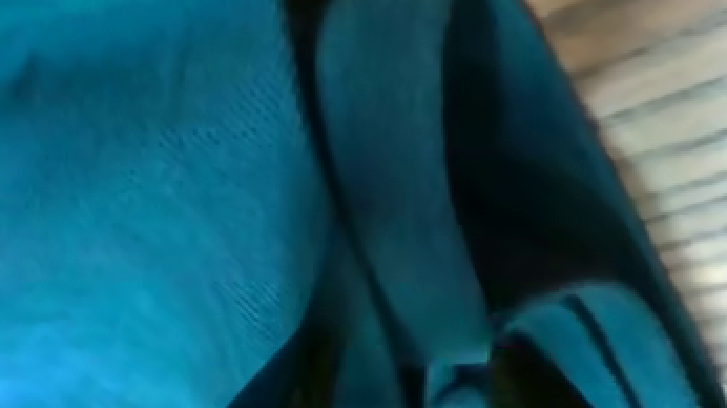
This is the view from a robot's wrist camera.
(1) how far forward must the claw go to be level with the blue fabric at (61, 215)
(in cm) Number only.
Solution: 3.6
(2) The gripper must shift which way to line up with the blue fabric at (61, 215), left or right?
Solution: left
